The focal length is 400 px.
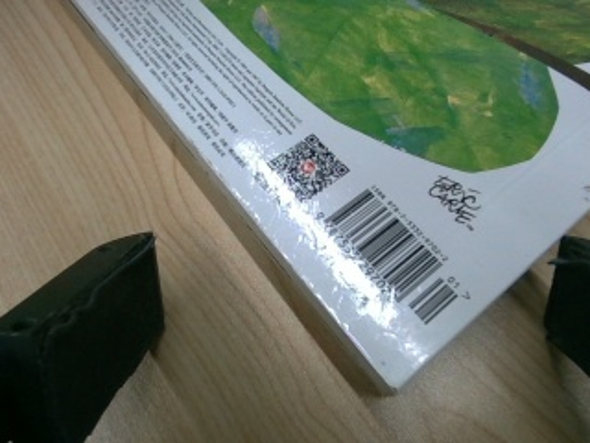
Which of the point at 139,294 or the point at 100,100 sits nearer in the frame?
the point at 139,294

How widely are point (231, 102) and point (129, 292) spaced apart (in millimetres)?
61

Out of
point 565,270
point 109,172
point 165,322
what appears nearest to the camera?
point 565,270

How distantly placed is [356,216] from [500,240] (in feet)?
0.11

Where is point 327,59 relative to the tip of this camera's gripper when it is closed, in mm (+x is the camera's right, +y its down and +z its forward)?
(-5, -56, 5)

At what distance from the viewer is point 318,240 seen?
0.09m

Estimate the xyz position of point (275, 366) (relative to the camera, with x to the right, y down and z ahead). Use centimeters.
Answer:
(-0.4, 3.4, 9.5)

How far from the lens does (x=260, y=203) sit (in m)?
0.10

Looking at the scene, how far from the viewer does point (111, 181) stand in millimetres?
117

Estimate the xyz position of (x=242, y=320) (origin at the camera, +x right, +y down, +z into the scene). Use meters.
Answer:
(-0.013, 0.024, 0.100)

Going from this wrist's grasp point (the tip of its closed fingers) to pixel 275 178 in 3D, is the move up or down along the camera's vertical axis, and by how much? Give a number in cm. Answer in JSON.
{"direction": "up", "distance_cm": 1.9}

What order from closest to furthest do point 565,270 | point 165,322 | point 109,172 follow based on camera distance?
point 565,270 → point 165,322 → point 109,172

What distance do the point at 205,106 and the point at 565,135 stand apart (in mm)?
98

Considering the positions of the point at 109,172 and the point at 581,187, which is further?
the point at 109,172

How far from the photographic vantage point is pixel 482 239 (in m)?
0.09

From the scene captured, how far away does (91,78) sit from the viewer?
0.13m

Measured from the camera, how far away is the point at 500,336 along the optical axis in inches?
3.71

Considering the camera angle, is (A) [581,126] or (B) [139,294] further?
(A) [581,126]

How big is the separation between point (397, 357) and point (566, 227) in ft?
0.17

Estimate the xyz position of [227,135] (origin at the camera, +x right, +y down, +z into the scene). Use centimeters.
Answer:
(-1.8, -2.3, 10.8)

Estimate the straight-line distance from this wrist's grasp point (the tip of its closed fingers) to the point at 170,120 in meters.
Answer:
0.06

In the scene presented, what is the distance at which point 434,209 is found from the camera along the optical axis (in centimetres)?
9.6

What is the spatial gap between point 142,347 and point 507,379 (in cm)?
8.1

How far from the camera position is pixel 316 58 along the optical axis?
0.12 meters

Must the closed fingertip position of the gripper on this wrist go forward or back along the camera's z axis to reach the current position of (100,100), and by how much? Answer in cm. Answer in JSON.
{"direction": "forward", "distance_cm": 1.8}

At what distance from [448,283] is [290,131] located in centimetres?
5.5

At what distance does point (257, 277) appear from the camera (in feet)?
0.34
